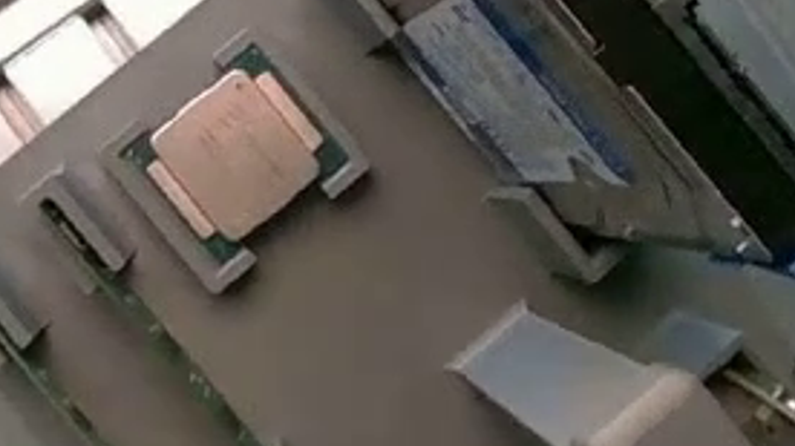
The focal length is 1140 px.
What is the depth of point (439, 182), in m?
0.367
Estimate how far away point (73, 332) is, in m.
0.363
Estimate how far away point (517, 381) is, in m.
0.316
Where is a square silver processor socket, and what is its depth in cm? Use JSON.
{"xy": [240, 142], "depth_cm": 35.2}
